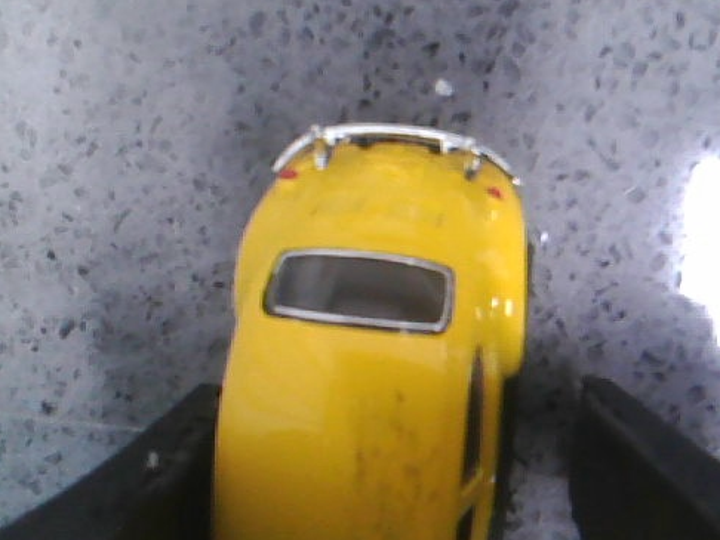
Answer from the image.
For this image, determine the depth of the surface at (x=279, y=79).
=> ~12.5cm
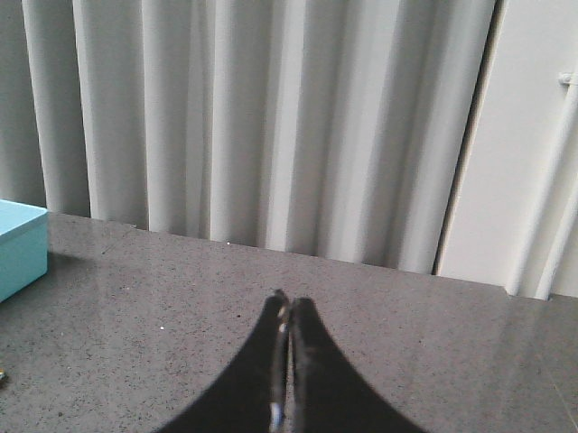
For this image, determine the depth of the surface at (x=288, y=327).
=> ~9.4cm
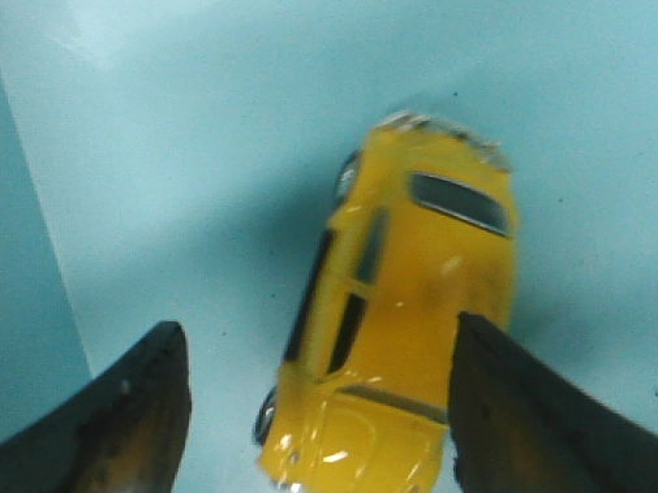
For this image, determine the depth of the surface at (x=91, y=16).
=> ~20.5cm
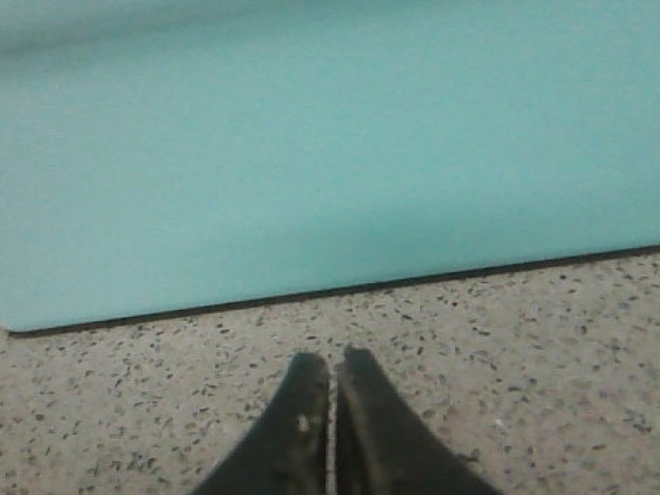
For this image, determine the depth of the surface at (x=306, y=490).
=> ~7.1cm
